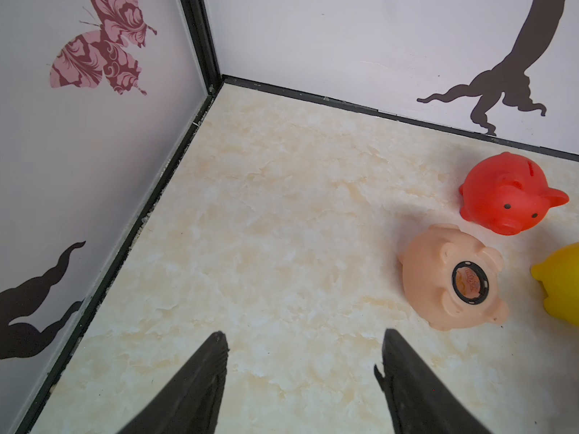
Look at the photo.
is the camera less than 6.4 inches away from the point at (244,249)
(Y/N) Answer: N.
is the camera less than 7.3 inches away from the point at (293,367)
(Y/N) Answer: N.
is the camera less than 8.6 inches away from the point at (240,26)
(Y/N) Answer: N.
